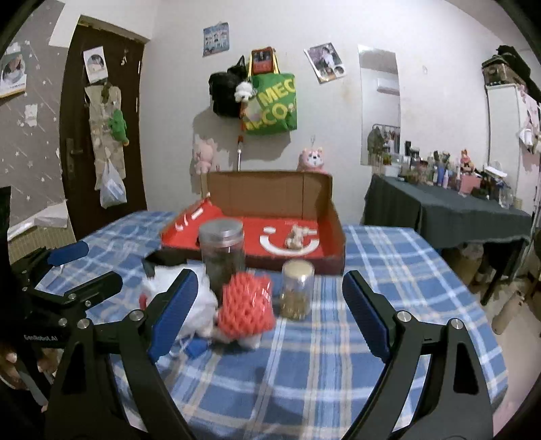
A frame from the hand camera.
Jaw opening for the small jar at column 297, row 293 (centimetres)? Reply in plain English. My estimate is 3.9 centimeters.
What's the distance from my viewpoint to the small beige soft toy (centimetres)? Reply in plain English. Maybe 42.8 centimeters.
Which one's nearer, the checked table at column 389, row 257 or the small jar at column 297, row 293? Reply in plain English. The small jar is the nearer one.
Quick one: depth of the tall jar at column 222, row 252 (centimetres)? Reply in plain English. 23.8 centimeters, roughly.
Taking depth into account, what's the distance between the small jar at column 297, row 293 and the small beige soft toy at column 295, row 237 (centimetres)? Reply in plain English. The distance is about 19.3 centimeters.
